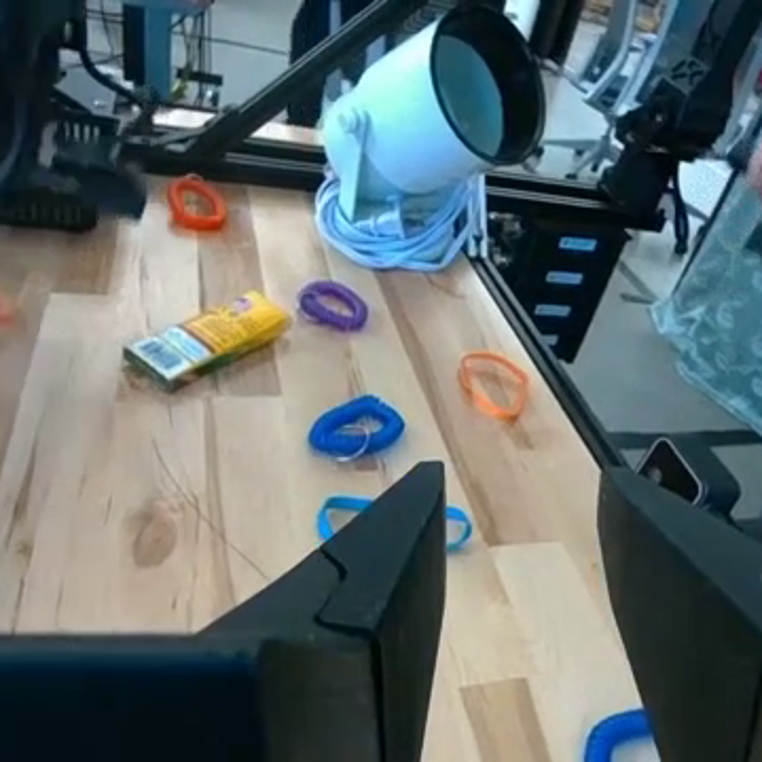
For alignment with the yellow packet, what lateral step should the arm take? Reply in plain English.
0.151 m to the left, roughly.
